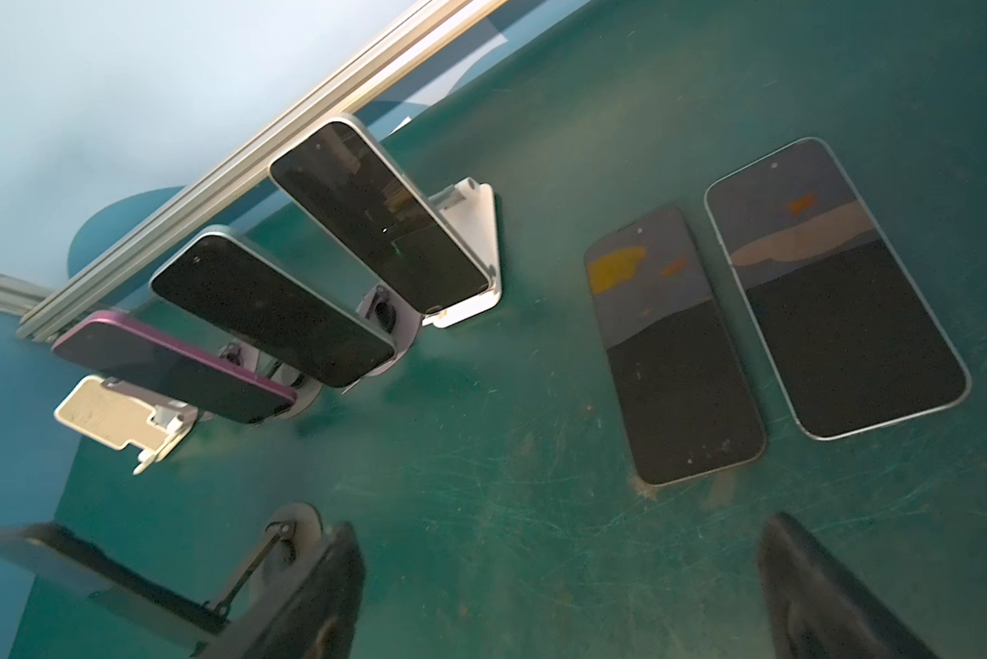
Input: If a tag for the gripper must sit beside it facing away from the dark phone near (692,419), should it go on the gripper's left or right side? Format: JSON
Output: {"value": "left"}
Input: Which way should the pink-edged black phone near (112,344) be pushed to move it toward the nearest side edge of the photo, right or left? Format: JSON
Output: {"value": "left"}
Input: To make the dark phone near (692,419) bump the pink-edged black phone near (112,344) by a sideways shove, should the shove go rightward or leftward, as the camera sees it? Format: JSON
Output: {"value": "leftward"}
